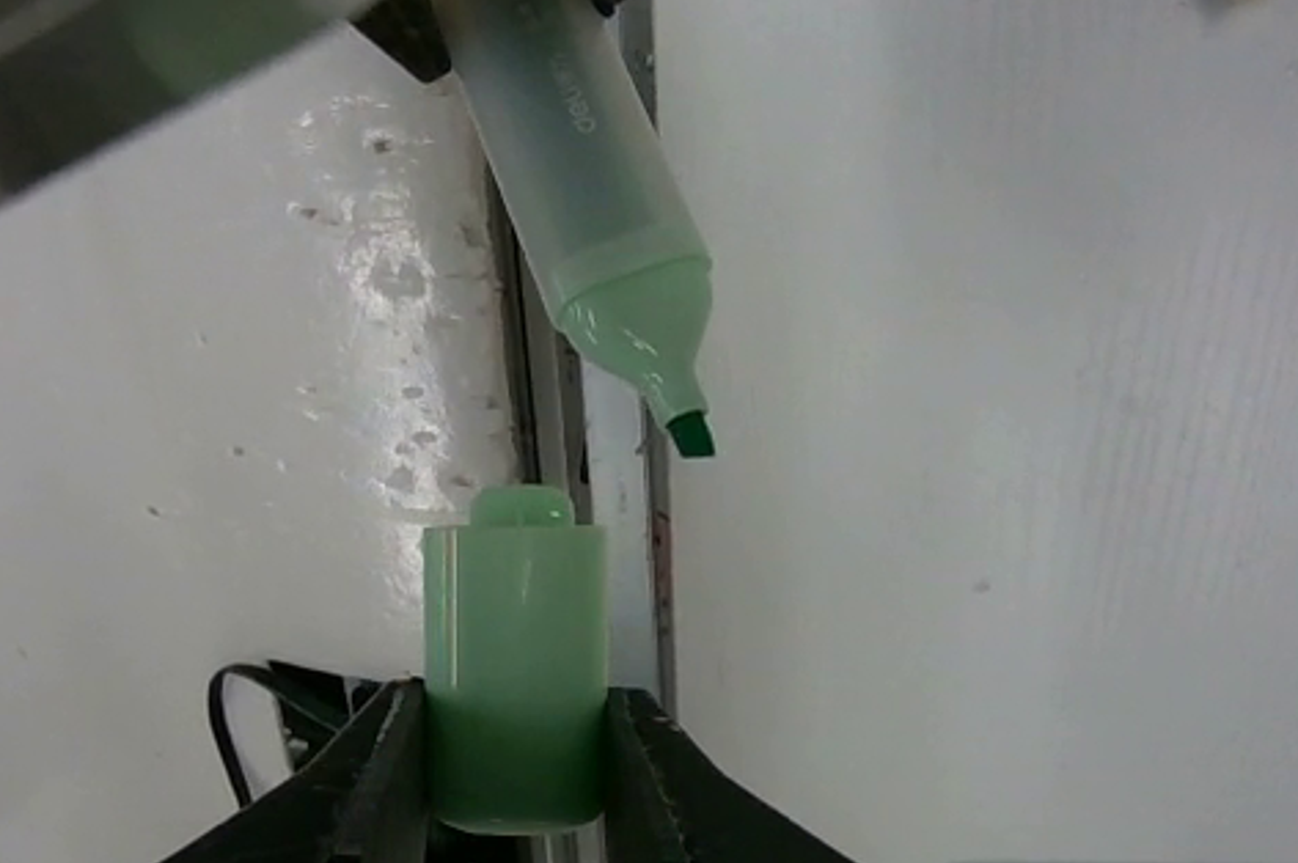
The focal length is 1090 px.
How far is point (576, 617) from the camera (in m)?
0.135
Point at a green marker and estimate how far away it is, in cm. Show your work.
Position in the image: (614, 245)
Endpoints: (519, 229), (668, 165)
Apparent span = sqrt((668 - 519)^2 + (229 - 165)^2) = 162 px
Real span ≈ 2.3 cm
Distance from the camera = focal length * real span / apparent span = 1090 * 2.3 / 162 = 15.5 cm
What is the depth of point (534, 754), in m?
0.134
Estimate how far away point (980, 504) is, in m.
0.297
